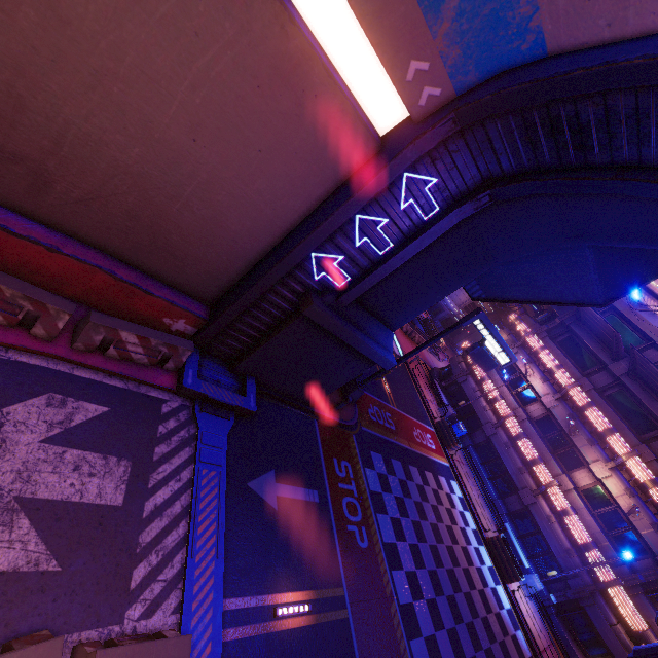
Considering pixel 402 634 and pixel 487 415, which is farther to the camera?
pixel 487 415

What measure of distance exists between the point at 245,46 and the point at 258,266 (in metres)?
4.51

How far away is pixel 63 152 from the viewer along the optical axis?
241 inches

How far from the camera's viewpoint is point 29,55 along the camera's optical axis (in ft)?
16.6

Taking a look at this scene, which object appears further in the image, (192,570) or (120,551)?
(192,570)

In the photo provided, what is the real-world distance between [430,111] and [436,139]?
22.6 inches

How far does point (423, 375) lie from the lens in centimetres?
3020

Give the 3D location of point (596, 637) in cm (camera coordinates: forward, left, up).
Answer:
(1862, -1516, -1749)

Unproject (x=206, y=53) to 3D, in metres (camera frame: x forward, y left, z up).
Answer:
(5.61, 2.10, 4.69)

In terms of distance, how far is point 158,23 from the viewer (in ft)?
17.0

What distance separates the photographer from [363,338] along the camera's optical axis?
10328 millimetres

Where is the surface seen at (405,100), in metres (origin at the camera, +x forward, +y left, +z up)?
(6.54, -1.52, 4.55)

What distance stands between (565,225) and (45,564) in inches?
495

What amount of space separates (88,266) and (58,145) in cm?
244

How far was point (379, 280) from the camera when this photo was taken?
30.3 ft

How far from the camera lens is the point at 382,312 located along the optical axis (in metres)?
10.6

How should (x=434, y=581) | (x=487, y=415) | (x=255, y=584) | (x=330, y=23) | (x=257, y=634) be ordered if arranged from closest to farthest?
(x=330, y=23) < (x=257, y=634) < (x=255, y=584) < (x=434, y=581) < (x=487, y=415)

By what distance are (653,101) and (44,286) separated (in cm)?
1168

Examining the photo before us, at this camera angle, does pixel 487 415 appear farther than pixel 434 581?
Yes

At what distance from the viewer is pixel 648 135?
5.16 m

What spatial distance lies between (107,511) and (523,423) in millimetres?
26460

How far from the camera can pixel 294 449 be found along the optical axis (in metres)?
11.2

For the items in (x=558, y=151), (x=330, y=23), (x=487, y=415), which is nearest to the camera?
(x=330, y=23)
